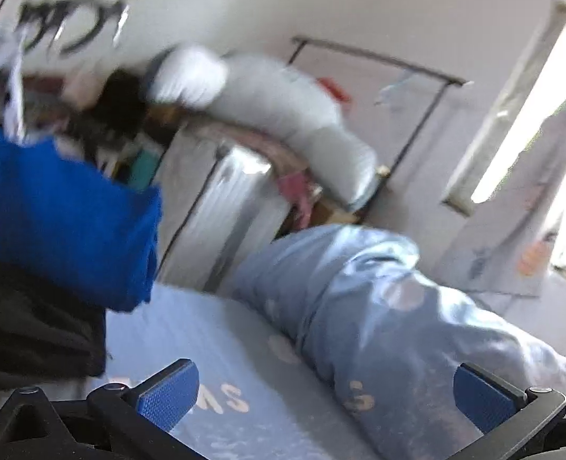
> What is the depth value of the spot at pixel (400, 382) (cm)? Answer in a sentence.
The estimated depth of the spot at pixel (400, 382) from the camera is 67.9 cm.
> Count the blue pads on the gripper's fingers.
Two pads
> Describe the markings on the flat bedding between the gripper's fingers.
The light blue bedding has pale letters and round spots on it.
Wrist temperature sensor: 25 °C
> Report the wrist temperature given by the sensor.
The wrist temperature is 25 °C.
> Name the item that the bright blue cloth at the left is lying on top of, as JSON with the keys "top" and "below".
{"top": "bright blue cloth", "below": "dark cloth"}
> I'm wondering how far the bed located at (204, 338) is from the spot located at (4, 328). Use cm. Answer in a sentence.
The actual distance between the spot located at (4, 328) and the bed located at (204, 338) is close to 47.6 cm.
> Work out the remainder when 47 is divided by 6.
The remainder is 5.
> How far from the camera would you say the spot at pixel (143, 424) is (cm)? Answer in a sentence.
The spot at pixel (143, 424) sits 7.4 cm from the camera.
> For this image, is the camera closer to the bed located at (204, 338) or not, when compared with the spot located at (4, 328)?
no
